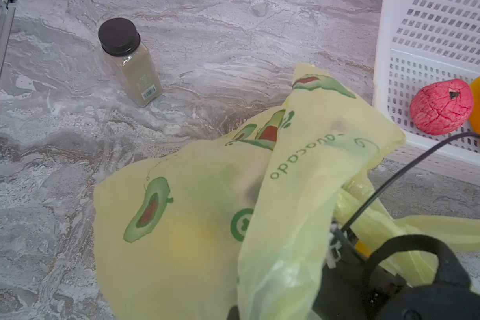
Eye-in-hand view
Viewing this image upside down (turned, not mirrored), which side of the pink ball near (443,101) is the small bottle near (128,55) on, right or left?
Answer:
right
If the arm swaps the places of the pink ball near (443,101) and the small bottle near (128,55), which way does the pink ball near (443,101) travel in the image, right or left?
Answer:
left
Does the right half of the photo contain less or more of the black cap near (118,32) than the left half?
Answer:
less
